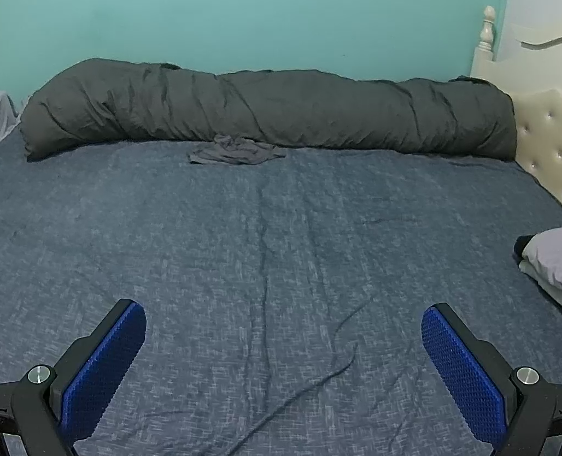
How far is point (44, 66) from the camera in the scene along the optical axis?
104.7 centimetres

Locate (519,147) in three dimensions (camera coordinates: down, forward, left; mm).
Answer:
(-283, 1003, -890)

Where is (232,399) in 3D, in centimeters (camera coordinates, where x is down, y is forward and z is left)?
(24.1, 42.6, 6.8)

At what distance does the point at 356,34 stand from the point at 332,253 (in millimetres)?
949

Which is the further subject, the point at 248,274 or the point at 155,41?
the point at 155,41

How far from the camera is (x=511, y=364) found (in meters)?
0.453

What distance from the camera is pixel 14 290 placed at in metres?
0.481

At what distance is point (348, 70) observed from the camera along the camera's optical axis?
1.228m

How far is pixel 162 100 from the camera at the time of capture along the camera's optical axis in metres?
0.931

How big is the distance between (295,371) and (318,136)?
73.7 cm

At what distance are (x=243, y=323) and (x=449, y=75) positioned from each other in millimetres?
1355

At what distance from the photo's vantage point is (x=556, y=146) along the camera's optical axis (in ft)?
2.665

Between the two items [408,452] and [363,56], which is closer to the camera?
[408,452]

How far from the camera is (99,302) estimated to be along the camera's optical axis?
1.669ft

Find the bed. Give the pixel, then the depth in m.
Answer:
(281, 244), 0.681 m

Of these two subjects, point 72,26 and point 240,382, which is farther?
point 72,26

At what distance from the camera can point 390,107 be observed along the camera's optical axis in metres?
1.014

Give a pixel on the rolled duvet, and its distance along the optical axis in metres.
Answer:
(271, 114), 0.985 metres

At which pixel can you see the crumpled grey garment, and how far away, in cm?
[235, 152], 95.1 cm

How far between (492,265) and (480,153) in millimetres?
555
